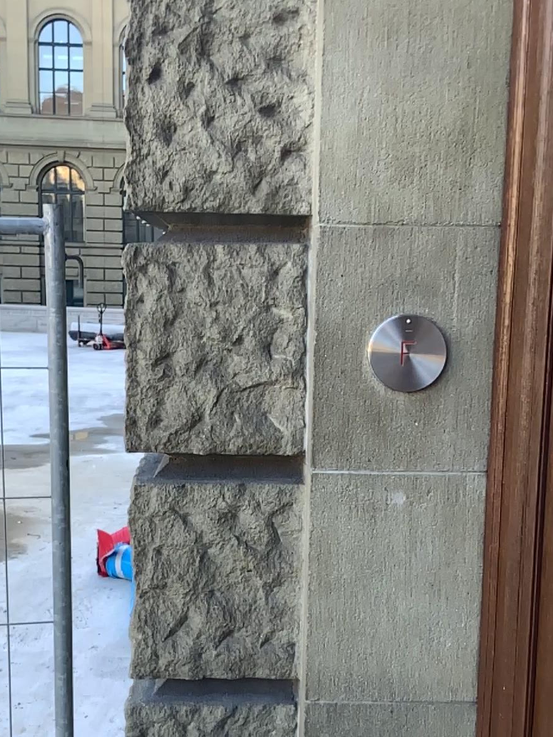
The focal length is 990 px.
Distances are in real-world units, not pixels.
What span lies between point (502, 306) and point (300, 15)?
71cm

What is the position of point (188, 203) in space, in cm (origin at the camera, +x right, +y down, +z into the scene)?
(-18, -34, 207)

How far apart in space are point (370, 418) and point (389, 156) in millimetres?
529

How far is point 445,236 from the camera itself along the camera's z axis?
204 cm

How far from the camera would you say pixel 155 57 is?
6.74 ft

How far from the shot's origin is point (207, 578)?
84.5 inches

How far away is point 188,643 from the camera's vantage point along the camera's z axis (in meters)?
2.16

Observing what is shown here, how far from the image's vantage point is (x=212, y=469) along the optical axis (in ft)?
7.11

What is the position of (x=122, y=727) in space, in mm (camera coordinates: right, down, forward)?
(-351, 820, 2222)

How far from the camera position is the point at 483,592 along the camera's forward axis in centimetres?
209

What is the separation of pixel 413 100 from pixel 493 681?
3.94 ft

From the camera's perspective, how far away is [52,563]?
226 centimetres

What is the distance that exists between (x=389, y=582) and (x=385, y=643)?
0.13m

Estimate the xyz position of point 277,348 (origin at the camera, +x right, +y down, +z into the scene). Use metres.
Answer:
(0.00, -0.04, 2.10)

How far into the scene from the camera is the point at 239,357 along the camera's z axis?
2098 mm

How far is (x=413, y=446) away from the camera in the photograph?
2067mm
